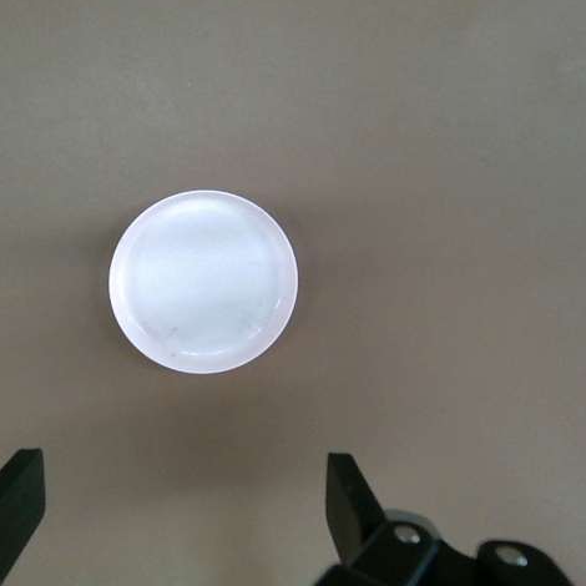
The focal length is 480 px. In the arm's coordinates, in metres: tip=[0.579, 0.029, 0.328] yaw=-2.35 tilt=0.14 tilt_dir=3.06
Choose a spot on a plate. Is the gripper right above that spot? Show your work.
Plate: pixel (202, 267)
Spot straight below the gripper: (176, 275)
Offset right in the image ≈ 0.026 m
Offset up in the image ≈ 0.008 m
Image right, in the arm's axes = (cos(yaw), sin(yaw)) = (cos(-2.35), sin(-2.35)) = (-0.703, -0.711)
Image up, in the arm's axes = (-sin(yaw), cos(yaw)) = (0.711, -0.703)
Move = offset right · image right + offset up · image up = 0.026 · (-0.703, -0.711) + 0.008 · (0.711, -0.703) = (-0.013, -0.024) m
Goal = tip + move = (0.579, 0.029) + (-0.013, -0.024) = (0.566, 0.005) m
Length of the move = √((-0.013)² + (-0.024)²) = 0.027 m
Lined up (within 0.02 m)? 0.027 ≥ 0.02, so no
